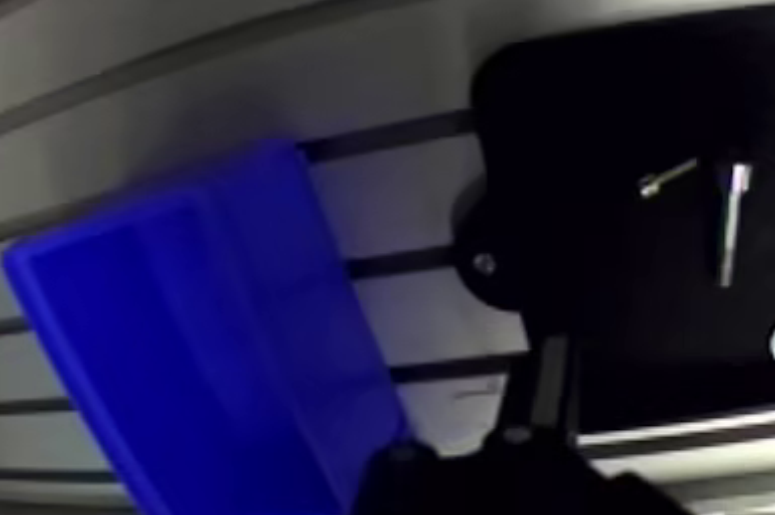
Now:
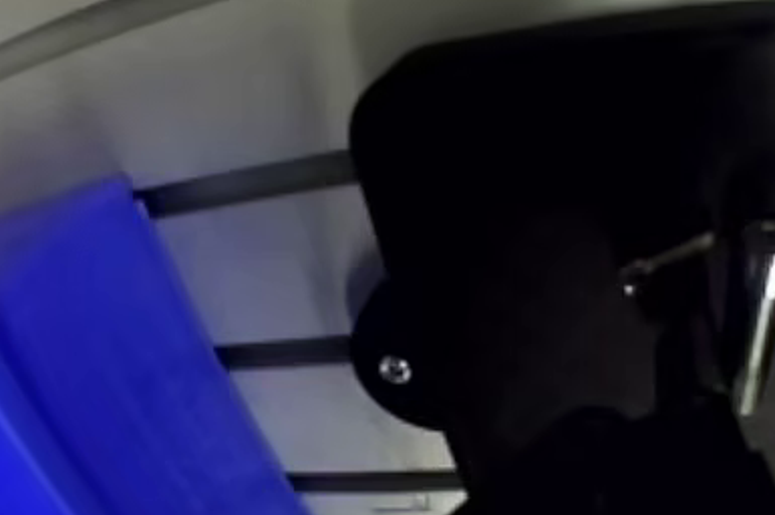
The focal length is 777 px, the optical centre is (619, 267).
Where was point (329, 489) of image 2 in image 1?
[420, 379]
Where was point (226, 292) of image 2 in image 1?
[359, 218]
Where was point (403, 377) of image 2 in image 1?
[490, 267]
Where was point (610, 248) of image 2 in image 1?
[633, 171]
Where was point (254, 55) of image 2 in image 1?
[397, 48]
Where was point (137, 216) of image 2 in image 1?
[298, 161]
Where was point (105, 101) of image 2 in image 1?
[278, 80]
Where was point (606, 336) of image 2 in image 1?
[631, 235]
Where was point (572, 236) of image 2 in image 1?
[608, 163]
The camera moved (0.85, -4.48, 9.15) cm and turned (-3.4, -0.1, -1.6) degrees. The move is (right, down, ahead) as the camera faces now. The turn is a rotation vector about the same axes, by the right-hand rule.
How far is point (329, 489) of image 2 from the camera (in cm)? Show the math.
In image 1: (420, 379)
Lens distortion: too large to triangulate
Estimated depth ≈ 22.6 cm
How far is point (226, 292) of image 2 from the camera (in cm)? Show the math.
In image 1: (359, 218)
Lens distortion: too large to triangulate
Estimated depth ≈ 18.9 cm
